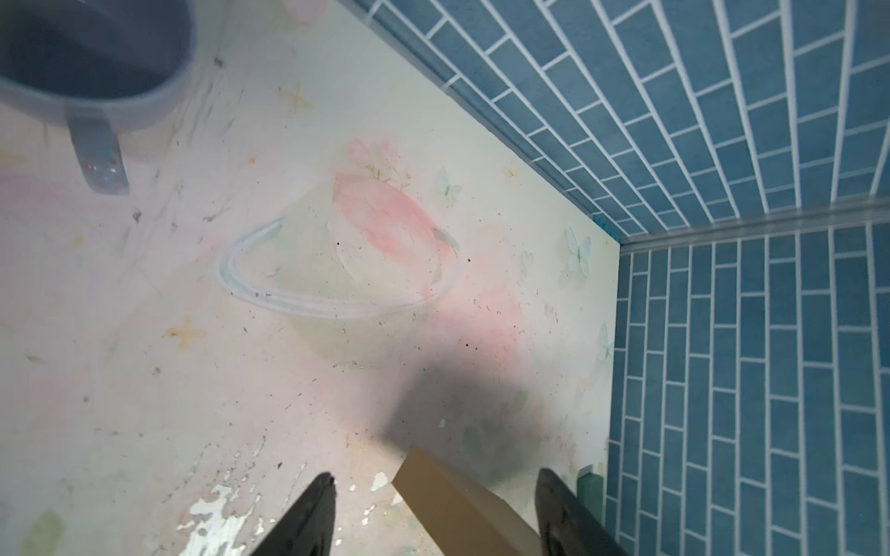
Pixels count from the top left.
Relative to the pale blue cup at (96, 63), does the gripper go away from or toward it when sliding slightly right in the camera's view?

away from

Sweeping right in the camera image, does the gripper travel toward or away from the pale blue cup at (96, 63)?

away from

